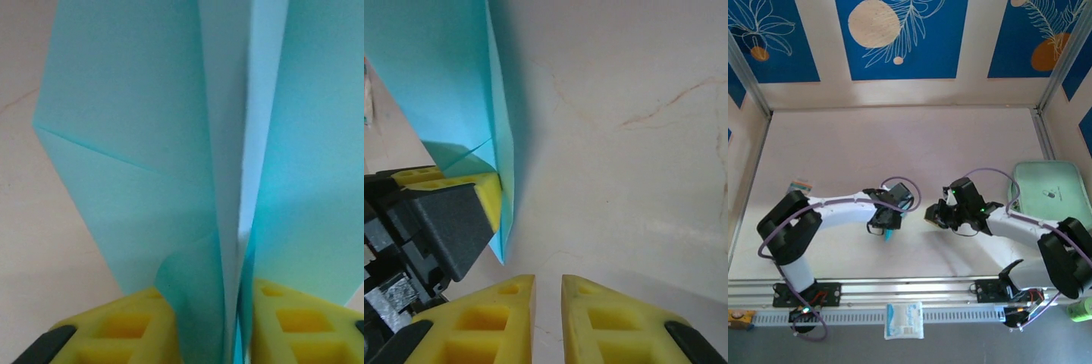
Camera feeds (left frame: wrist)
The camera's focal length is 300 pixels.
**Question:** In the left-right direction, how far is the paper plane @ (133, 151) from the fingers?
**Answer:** 2.4cm left

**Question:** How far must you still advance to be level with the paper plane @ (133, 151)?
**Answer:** 1.2cm

